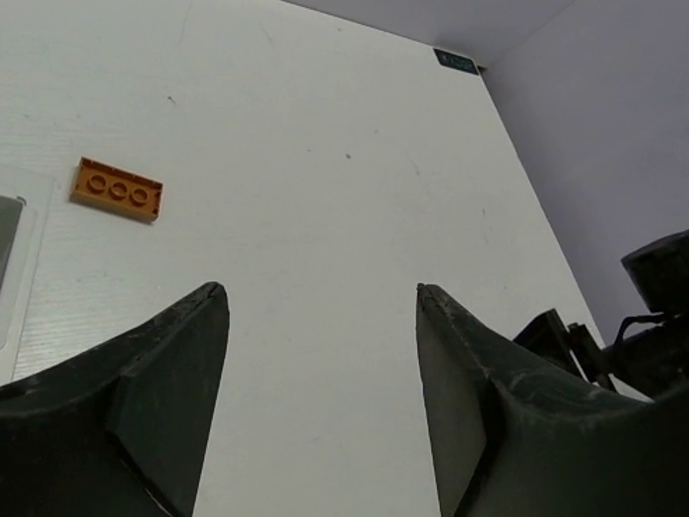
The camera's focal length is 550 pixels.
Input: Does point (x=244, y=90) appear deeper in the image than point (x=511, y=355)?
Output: Yes.
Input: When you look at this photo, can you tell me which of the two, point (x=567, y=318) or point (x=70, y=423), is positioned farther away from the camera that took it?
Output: Point (x=567, y=318).
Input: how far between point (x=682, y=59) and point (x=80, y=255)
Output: About 81.1 cm.
